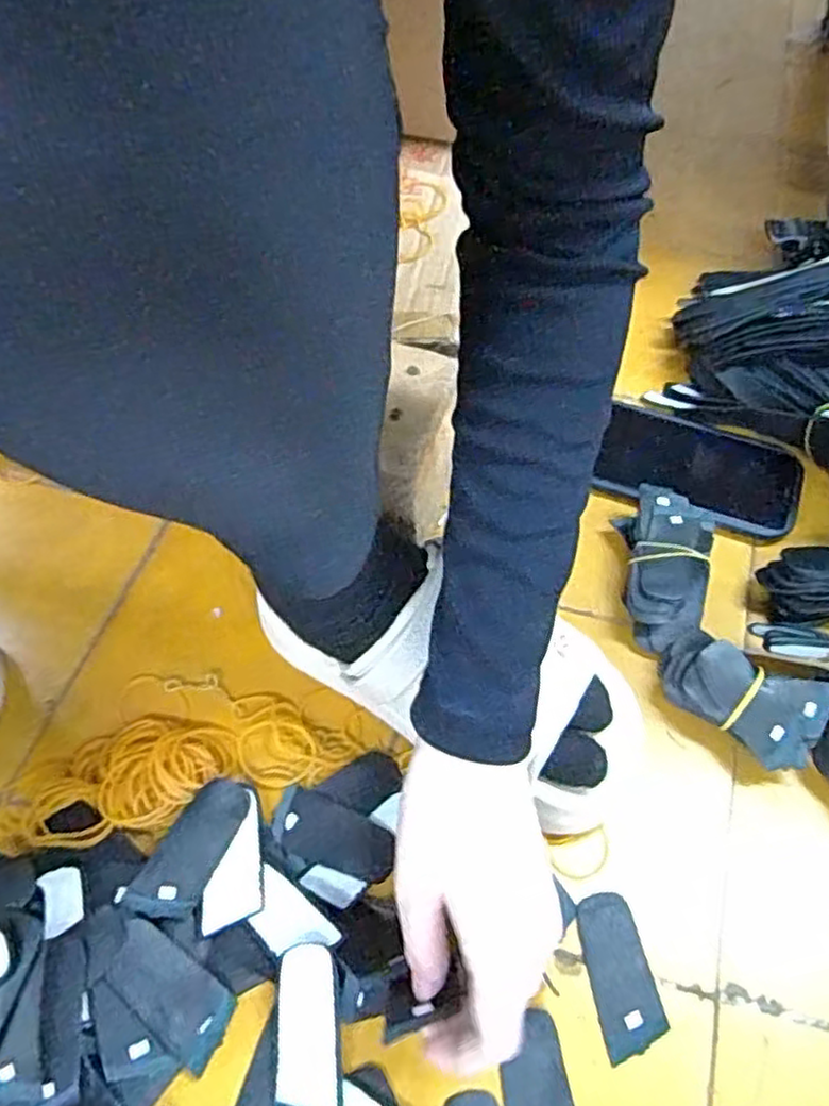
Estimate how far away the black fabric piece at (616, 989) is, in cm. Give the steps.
Opposite edges: (596, 894), (642, 1054)
True span ≈ 8.6 cm
Apparent span = √((642 - 596)² + (1054 - 894)²) = 166 px
Focal length ≈ 780 px
Depth = focal length · true span / apparent span = 780 · 8.6 / 166 = 40.4 cm
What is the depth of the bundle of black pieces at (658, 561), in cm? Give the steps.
Opposite edges: (642, 489), (660, 658)
True span ≈ 11.2 cm
Apparent span = √((660 - 642)² + (658 - 489)²) = 170 px
Depth = focal length · true span / apparent span = 780 · 11.2 / 170 = 51.4 cm
